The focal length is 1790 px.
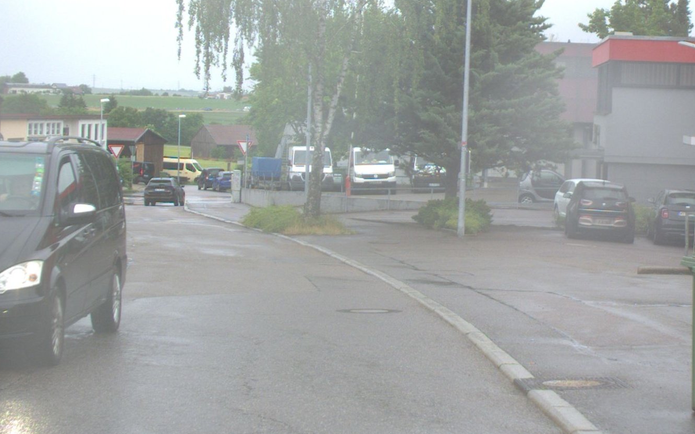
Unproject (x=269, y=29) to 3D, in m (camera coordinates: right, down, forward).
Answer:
(-2.05, -4.91, 47.03)

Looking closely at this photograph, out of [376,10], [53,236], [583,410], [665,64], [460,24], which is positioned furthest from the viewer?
[665,64]

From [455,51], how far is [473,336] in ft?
108

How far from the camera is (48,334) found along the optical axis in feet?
48.0

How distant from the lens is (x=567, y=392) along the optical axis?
12.8 meters

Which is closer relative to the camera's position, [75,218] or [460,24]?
[75,218]

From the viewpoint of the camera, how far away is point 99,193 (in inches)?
579

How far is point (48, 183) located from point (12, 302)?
2249 mm

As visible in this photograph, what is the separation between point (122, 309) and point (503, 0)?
32.1 m

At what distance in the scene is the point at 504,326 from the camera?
18.2 m

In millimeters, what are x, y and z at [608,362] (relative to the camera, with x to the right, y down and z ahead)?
(2181, 1209, 14919)

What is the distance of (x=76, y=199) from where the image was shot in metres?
14.7

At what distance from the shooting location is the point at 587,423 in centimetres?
1105

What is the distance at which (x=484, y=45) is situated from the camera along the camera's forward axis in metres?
45.0

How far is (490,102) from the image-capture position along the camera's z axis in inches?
1953

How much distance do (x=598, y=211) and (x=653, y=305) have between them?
84.8ft

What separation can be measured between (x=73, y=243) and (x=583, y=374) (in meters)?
4.30

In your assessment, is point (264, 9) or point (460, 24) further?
point (460, 24)

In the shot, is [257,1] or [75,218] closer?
[75,218]

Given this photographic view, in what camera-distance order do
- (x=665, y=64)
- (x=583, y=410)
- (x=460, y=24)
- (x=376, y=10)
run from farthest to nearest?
(x=665, y=64)
(x=460, y=24)
(x=376, y=10)
(x=583, y=410)

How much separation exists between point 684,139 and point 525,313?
46860 mm

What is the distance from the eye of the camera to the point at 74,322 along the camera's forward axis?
14727 millimetres

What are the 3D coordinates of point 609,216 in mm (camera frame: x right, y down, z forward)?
(6948, -11, 47158)
